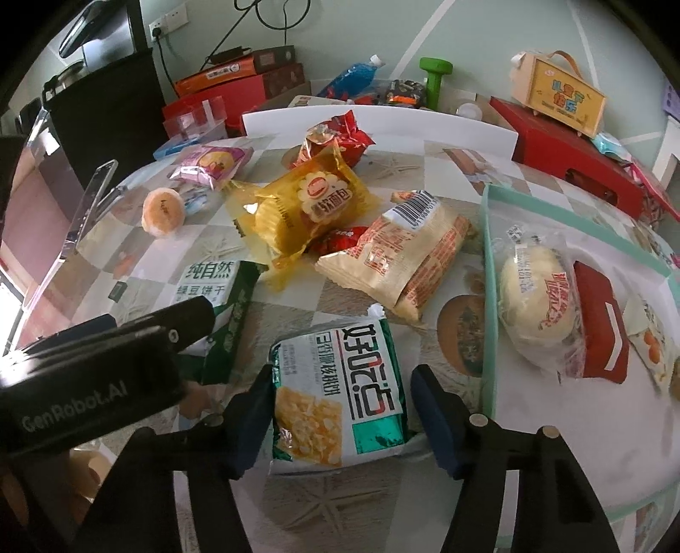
I'm trying to tell which is farther from the camera, the surface at (436,138) or the surface at (528,323).
A. the surface at (436,138)
B. the surface at (528,323)
-> A. the surface at (436,138)
What is the depth value of the surface at (419,317)?
A. 13cm
B. 24cm
-> A. 13cm
Need to know the nearer one: the surface at (545,206) or the surface at (285,429).
A. the surface at (545,206)
B. the surface at (285,429)
-> B. the surface at (285,429)
Assess if the surface at (488,340) is at a larger distance from the camera than the surface at (488,130).
A. No
B. Yes
-> A. No
The surface at (488,340) to the surface at (285,429), how far?
A. 10cm
B. 20cm
C. 5cm
D. 3cm
-> A. 10cm
